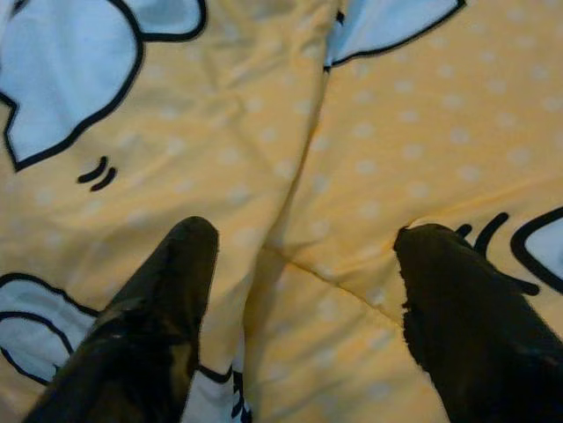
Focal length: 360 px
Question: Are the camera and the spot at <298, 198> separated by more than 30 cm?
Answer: no

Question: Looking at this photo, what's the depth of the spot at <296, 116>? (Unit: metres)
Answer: 0.212

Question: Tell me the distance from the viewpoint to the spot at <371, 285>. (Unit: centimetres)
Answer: 18.0

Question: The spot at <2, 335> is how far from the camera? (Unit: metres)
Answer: 0.256

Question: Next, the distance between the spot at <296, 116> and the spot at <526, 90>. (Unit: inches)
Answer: 5.4

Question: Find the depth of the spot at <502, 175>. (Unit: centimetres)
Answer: 18.7

